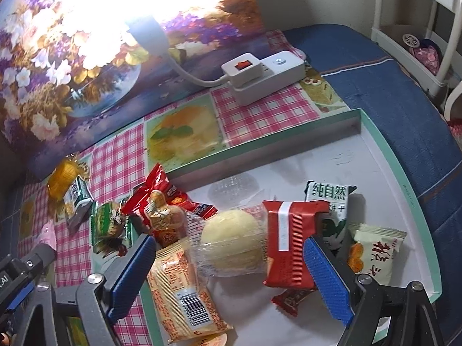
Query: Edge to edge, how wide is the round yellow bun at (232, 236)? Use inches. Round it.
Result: 2 in
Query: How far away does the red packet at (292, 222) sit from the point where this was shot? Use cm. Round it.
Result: 15 cm
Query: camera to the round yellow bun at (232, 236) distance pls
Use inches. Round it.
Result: 6 in
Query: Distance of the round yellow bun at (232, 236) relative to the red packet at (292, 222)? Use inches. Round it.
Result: 2 in
